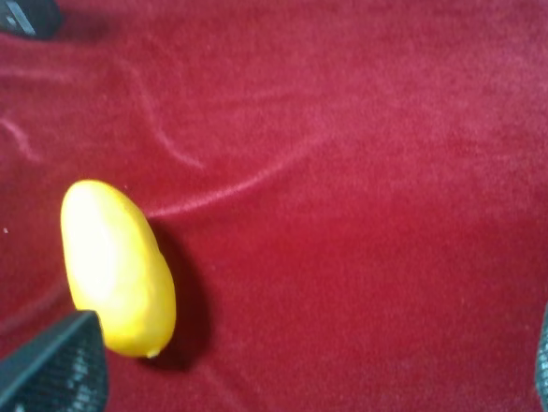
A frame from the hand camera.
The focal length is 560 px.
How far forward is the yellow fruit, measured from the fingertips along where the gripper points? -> The forward distance from the fingertips along the gripper's axis to the yellow fruit is 19.0 cm.
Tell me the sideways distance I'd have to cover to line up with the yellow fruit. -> Laterally, the yellow fruit lies away from the gripper tips by 10.8 cm left.
